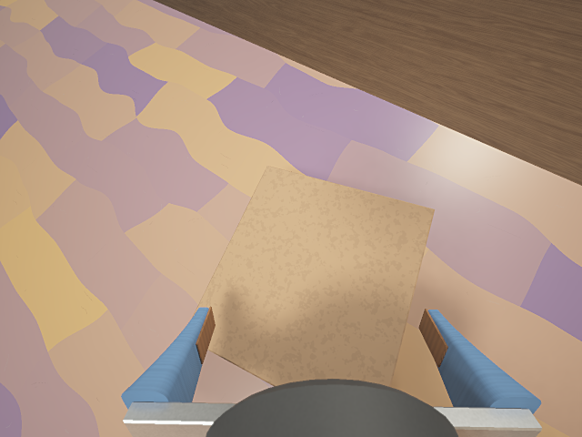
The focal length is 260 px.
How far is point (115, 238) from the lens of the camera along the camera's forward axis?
0.713 feet

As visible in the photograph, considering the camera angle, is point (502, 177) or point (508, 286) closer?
point (508, 286)

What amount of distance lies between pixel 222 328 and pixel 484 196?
18.7 cm

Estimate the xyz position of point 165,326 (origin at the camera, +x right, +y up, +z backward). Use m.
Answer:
(-0.088, -0.075, -0.181)

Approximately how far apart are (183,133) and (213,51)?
0.114 metres

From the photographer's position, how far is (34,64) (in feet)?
1.154

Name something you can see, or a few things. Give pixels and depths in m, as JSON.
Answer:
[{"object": "box", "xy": [317, 281], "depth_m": 0.141}]

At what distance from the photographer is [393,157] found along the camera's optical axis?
7.85 inches

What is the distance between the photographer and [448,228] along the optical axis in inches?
6.76

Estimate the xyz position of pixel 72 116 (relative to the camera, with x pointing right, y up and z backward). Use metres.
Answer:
(-0.246, 0.115, -0.292)

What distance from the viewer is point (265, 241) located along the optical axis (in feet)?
0.511

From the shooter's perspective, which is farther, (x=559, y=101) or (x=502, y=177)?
(x=559, y=101)

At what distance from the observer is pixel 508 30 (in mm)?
1205

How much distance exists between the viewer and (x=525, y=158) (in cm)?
96.0

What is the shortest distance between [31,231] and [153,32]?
271 mm

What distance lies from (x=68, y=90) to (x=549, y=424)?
506 millimetres

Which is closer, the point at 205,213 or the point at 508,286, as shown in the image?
the point at 508,286

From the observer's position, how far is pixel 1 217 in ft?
0.824
